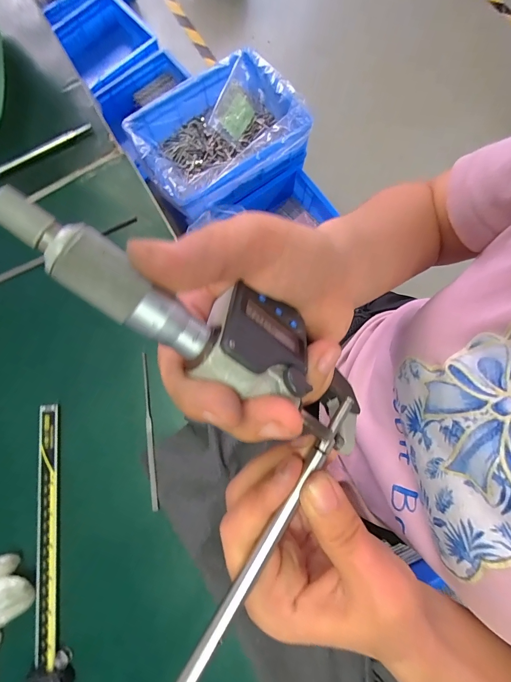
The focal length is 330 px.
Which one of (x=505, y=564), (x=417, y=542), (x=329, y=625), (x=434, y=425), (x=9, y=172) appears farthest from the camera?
(x=9, y=172)

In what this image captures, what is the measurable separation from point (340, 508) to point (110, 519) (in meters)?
0.241

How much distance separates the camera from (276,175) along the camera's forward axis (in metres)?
0.882

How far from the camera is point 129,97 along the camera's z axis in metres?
1.055

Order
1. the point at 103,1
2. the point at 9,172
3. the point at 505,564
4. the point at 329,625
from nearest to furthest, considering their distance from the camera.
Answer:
the point at 329,625, the point at 505,564, the point at 9,172, the point at 103,1

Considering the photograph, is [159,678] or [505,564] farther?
[159,678]

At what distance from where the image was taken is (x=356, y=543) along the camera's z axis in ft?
0.429

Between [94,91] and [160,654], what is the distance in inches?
55.98

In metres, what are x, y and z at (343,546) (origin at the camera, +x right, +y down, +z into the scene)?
(0.035, 0.082, 0.131)

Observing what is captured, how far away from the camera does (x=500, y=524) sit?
17.6 centimetres

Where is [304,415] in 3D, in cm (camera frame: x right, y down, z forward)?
(2.1, 3.1, 13.8)

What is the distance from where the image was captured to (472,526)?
187 mm

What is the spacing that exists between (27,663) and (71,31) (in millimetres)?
1612

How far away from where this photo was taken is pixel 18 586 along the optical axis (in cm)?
27.2

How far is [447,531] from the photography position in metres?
0.203

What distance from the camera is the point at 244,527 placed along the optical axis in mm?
138

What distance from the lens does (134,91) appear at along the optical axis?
107.2cm

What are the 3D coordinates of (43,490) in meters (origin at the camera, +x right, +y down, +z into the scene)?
(-0.188, 0.132, 0.291)

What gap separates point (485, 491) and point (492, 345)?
81mm

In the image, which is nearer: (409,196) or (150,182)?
(409,196)

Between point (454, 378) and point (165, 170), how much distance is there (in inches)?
32.04

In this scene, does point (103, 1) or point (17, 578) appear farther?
point (103, 1)

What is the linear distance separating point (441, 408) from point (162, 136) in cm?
97.3
